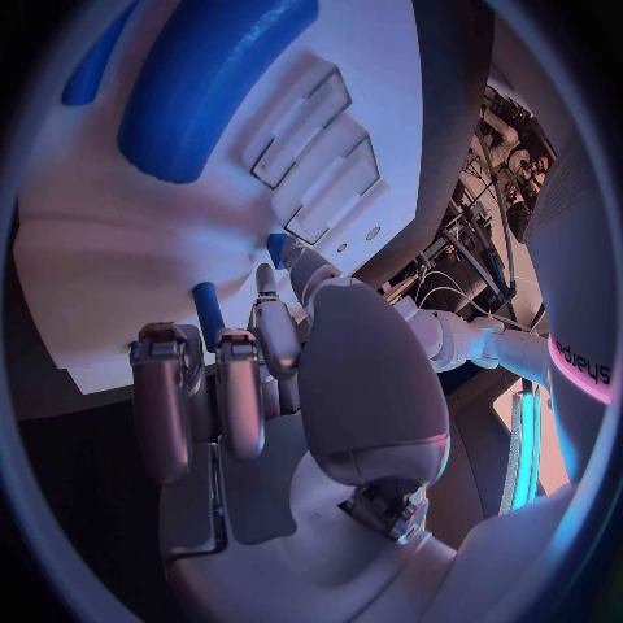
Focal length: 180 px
distance from camera to the point at <306, 140>: 7.4 cm
the point at <331, 253> distance from lens: 19.1 cm
the point at <327, 239> depth from viewpoint: 17.3 cm
estimated 3D distance, the point at <327, 239> to the point at <213, 330>: 12.8 cm
estimated depth of the point at <343, 223>: 16.3 cm
closer to camera (the point at <444, 187> vs the point at <179, 247>): the point at <179, 247>
depth of the point at <213, 330>: 9.9 cm
